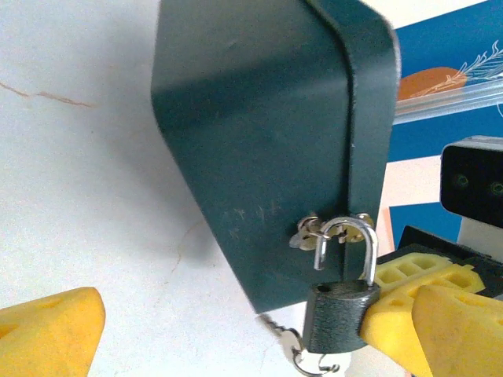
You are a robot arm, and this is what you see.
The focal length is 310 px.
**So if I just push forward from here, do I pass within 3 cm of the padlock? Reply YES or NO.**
NO

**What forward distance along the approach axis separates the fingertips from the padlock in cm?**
2

